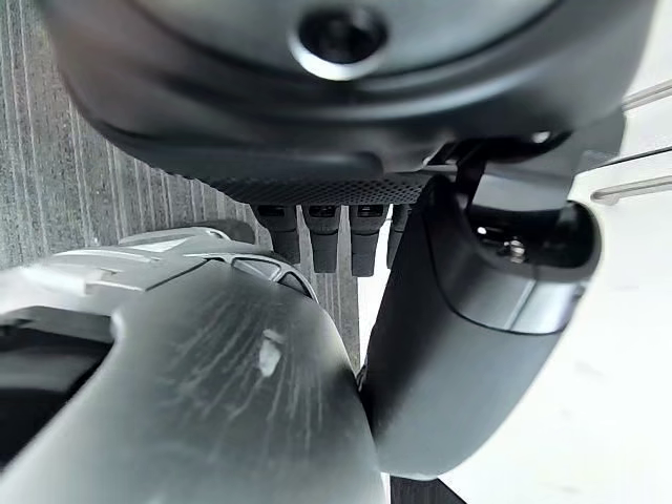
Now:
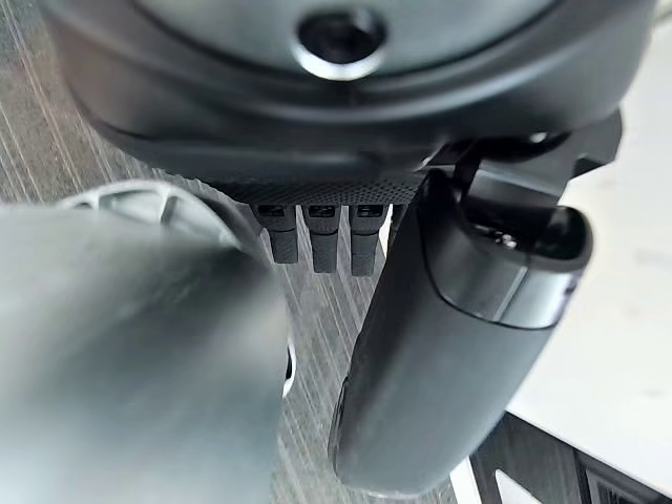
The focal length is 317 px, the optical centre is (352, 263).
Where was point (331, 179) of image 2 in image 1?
on the gripper
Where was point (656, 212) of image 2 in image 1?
[593, 321]
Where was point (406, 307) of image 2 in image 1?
on the gripper
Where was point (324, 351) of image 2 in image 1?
hidden
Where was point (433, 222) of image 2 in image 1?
on the gripper
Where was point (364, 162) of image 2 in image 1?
on the gripper
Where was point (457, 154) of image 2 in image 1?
on the gripper
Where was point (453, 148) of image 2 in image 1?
on the gripper
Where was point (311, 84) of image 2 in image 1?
on the gripper
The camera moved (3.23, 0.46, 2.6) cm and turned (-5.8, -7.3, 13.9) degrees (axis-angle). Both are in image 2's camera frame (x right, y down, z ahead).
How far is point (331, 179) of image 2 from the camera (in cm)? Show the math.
In image 1: it moves with the camera, so can't triangulate
Depth ≈ 7.1 cm
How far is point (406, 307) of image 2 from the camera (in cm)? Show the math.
In image 1: it moves with the camera, so can't triangulate
Depth ≈ 6.9 cm
